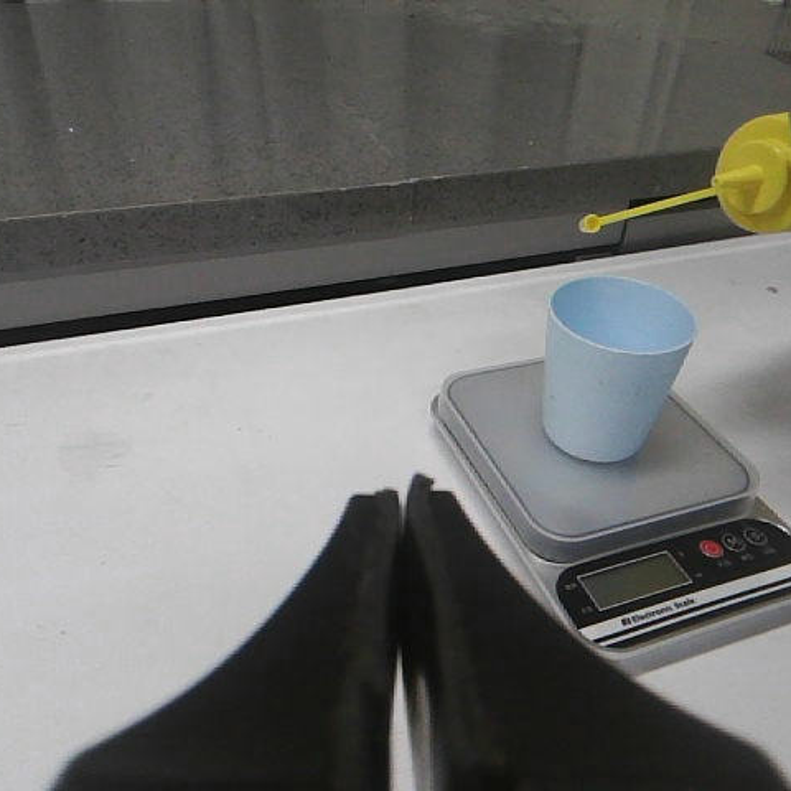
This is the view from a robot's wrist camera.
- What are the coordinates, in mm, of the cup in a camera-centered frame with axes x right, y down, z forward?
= (125, -14, 457)
